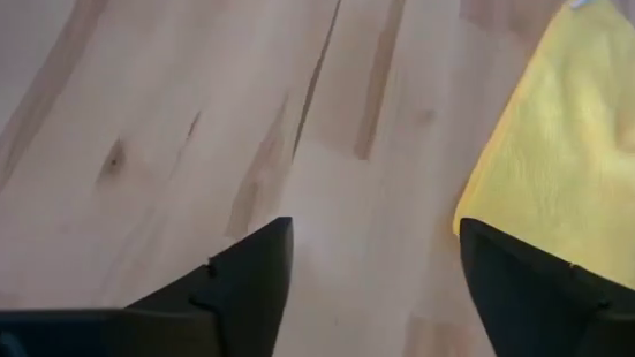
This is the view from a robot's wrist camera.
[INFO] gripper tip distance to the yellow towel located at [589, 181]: 243 mm
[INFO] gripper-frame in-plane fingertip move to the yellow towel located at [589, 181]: right: 174 mm, down: 49 mm
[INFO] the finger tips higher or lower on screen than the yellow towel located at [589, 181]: lower
